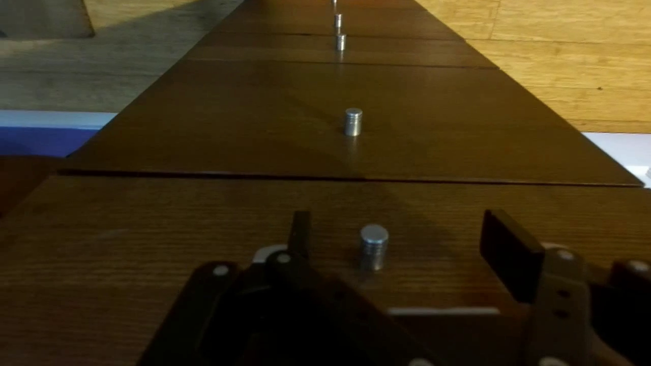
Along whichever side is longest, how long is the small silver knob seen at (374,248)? 20 mm.
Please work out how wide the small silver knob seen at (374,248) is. 11 mm.
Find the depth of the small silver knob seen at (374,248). 155 mm.
